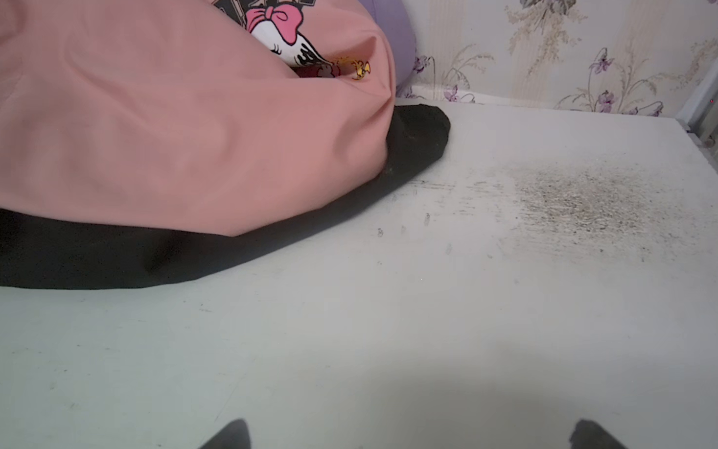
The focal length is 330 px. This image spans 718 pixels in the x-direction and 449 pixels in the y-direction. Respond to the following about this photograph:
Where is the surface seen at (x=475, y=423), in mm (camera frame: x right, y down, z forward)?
(60, 95, 155)

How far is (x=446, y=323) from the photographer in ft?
0.637

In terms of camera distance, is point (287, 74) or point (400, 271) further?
point (287, 74)

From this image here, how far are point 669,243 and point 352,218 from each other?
241 mm

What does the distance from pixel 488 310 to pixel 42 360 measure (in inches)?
10.31

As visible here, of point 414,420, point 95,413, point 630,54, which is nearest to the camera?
point 414,420

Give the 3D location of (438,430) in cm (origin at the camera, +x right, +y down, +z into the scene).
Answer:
(4.0, 9.7, 15.6)

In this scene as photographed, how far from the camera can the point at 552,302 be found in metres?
0.194

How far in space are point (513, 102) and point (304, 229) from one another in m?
0.320

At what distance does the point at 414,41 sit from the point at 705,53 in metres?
0.321

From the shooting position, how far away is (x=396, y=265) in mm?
230

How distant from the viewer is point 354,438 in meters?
0.159

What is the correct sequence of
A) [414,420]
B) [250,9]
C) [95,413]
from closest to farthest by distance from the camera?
[414,420], [95,413], [250,9]

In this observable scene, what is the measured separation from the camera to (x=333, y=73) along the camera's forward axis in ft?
0.919

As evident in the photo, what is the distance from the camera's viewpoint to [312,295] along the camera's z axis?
8.68 inches

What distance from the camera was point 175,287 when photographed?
0.783ft

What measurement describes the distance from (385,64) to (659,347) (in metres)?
0.250

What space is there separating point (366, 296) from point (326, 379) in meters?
0.054

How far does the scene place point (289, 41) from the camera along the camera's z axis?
11.04 inches

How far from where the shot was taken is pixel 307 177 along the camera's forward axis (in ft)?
0.790

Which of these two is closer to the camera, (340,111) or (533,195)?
(340,111)

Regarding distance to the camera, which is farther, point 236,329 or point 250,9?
point 250,9

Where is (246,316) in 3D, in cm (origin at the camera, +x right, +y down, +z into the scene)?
(-6.8, 5.4, 21.6)
